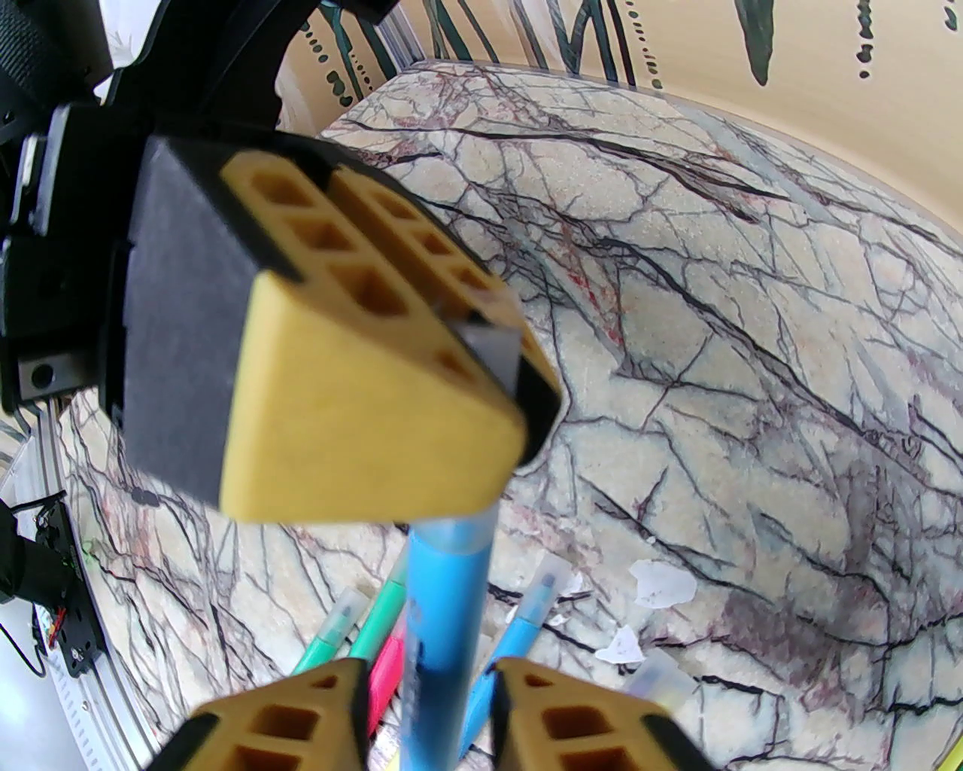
1. After spinning the image a half circle, would the green pen at [322, 649] lie right or left of centre?
right
2. If this image had been mistakenly mirrored left-to-right, on which side of the green pen at [322, 649] would the blue pen at [553, 574] appear, left or right?
left
